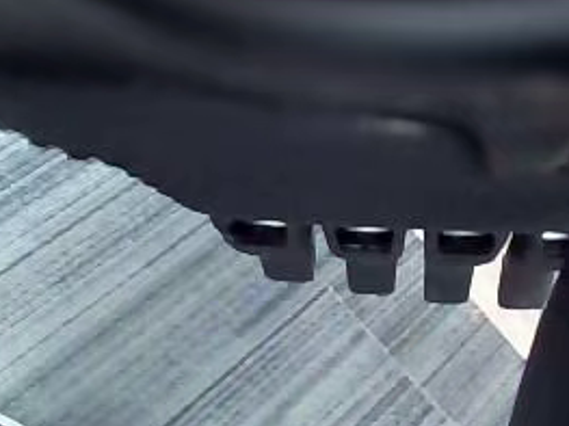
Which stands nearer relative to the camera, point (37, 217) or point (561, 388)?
point (561, 388)

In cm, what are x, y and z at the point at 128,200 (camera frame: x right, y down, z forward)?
(-14.3, -0.7, 67.6)

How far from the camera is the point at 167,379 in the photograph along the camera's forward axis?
618mm

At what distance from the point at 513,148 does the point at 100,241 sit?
2.070 feet

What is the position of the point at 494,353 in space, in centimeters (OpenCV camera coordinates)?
(23.3, 15.2, 69.1)

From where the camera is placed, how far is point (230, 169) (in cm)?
7.1

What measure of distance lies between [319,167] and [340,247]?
0.185 ft

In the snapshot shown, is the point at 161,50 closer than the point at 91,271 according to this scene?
Yes

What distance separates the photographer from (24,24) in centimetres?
5.6

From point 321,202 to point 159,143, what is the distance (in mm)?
18

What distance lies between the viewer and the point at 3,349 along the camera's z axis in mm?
605

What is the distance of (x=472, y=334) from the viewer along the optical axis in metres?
0.695

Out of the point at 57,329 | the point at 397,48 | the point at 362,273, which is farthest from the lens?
the point at 57,329

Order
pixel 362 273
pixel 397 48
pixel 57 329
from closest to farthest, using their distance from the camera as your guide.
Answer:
1. pixel 397 48
2. pixel 362 273
3. pixel 57 329

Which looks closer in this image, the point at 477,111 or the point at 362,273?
the point at 477,111

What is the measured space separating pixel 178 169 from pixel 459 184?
0.099 feet

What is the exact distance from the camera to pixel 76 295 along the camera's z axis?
0.634m

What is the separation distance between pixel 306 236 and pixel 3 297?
0.559 m

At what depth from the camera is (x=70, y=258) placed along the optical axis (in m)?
0.645

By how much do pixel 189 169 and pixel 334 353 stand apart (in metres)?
0.603

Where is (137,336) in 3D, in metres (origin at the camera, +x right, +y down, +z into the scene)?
(-0.135, 0.115, 0.629)

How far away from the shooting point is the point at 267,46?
0.051 m

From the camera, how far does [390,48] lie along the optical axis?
1.91 inches
